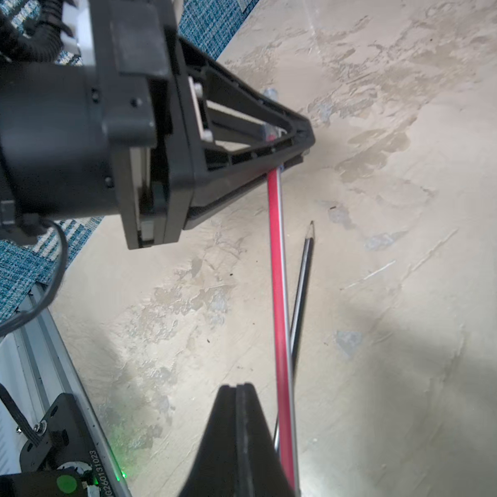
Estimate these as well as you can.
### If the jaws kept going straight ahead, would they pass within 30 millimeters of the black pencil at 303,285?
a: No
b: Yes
a

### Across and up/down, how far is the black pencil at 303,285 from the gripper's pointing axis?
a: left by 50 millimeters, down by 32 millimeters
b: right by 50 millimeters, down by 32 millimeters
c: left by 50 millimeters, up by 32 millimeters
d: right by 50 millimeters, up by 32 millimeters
b

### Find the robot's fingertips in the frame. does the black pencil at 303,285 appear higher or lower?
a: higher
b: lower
a

